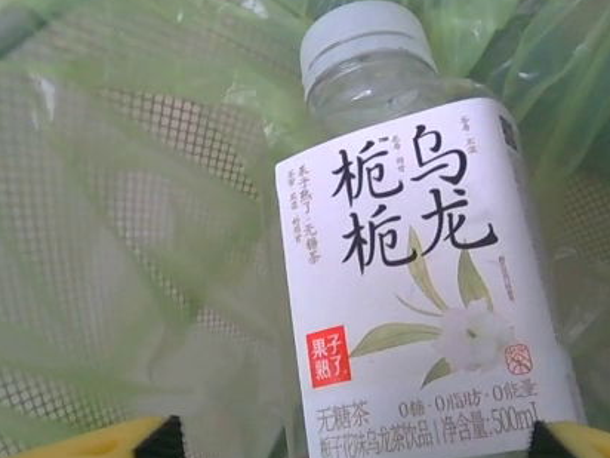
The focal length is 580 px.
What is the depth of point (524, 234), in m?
0.13
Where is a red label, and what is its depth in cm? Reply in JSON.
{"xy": [329, 363], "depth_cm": 13.2}
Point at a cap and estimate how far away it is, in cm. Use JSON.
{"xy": [362, 27], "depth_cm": 16.6}
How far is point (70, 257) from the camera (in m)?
0.17
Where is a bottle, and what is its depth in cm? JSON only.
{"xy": [431, 356], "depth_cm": 12.4}
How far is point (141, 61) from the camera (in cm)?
16.0
